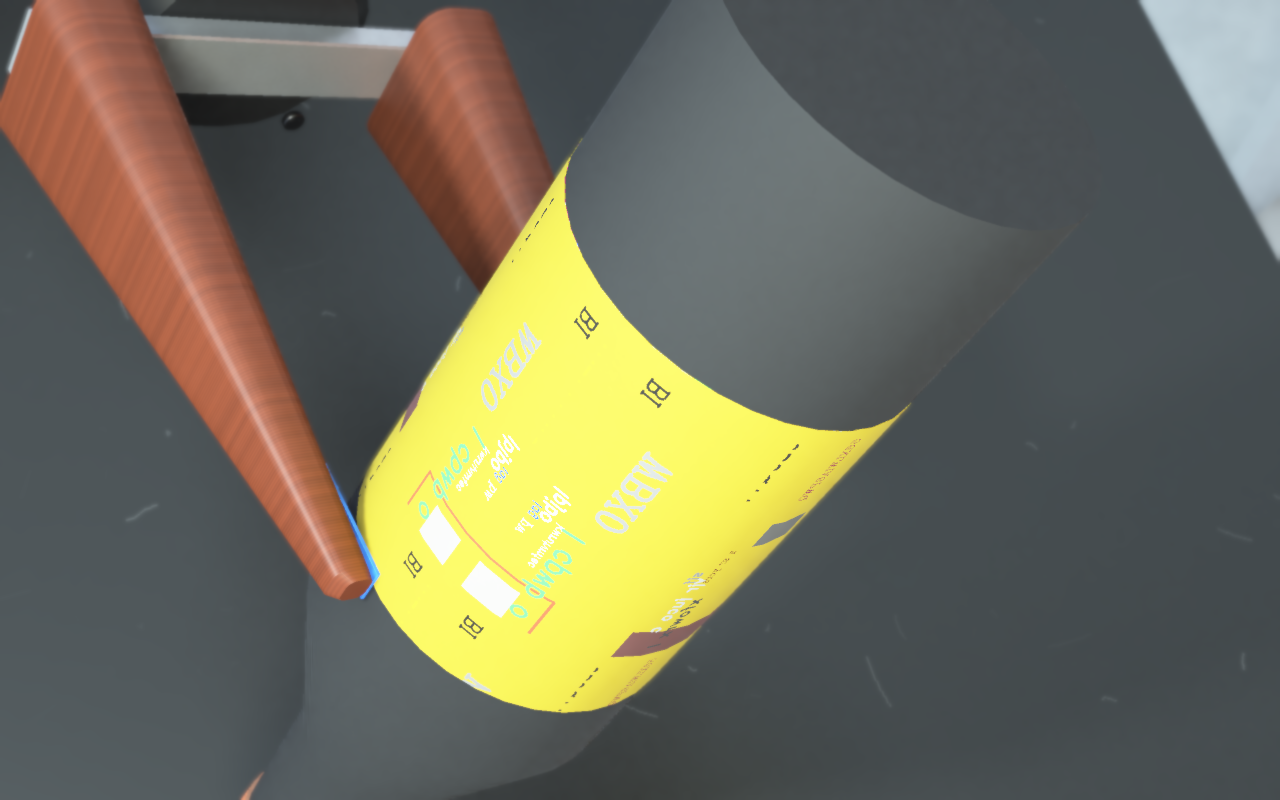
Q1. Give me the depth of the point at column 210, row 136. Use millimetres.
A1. 489 mm

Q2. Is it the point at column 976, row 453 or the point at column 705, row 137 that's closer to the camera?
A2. The point at column 705, row 137

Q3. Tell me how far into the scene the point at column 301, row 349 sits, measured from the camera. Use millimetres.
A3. 460 mm

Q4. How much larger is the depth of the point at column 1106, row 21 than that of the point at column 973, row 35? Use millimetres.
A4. 275 mm

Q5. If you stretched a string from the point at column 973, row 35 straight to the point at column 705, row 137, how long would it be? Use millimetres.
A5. 49 mm

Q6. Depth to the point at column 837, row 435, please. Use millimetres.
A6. 233 mm

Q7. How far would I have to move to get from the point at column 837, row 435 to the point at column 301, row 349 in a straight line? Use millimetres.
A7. 256 mm

